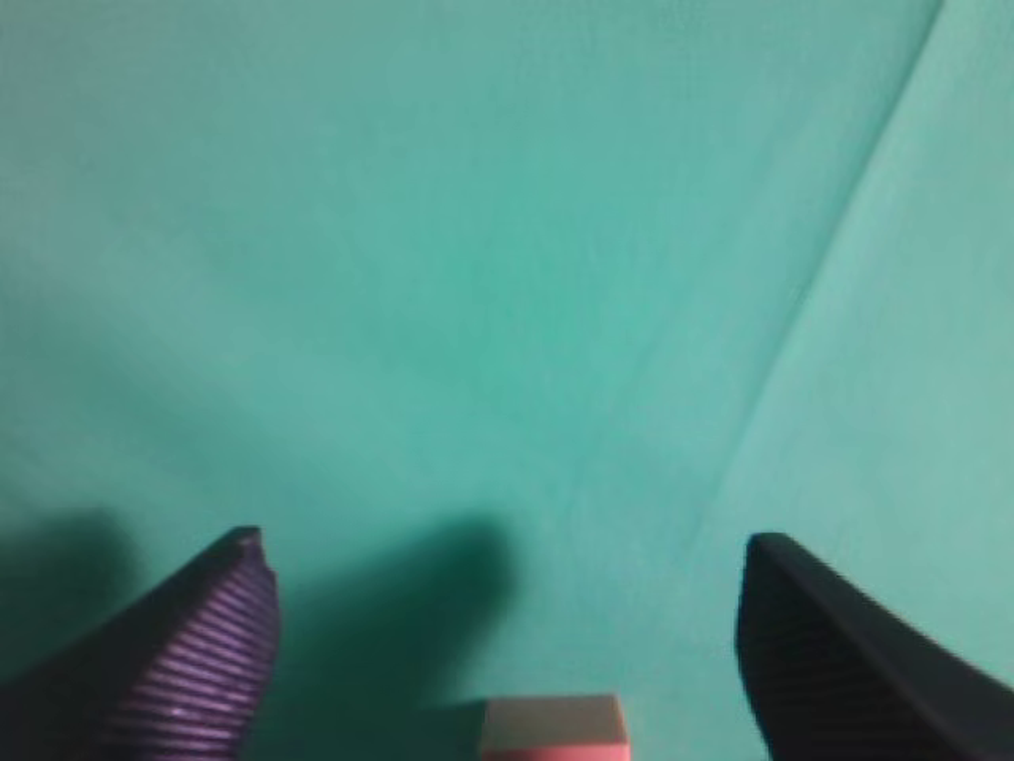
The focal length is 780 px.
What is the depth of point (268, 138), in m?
0.200
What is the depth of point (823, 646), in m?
0.088
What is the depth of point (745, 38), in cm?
18.3
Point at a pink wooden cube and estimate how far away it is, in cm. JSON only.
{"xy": [582, 728], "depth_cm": 16.4}
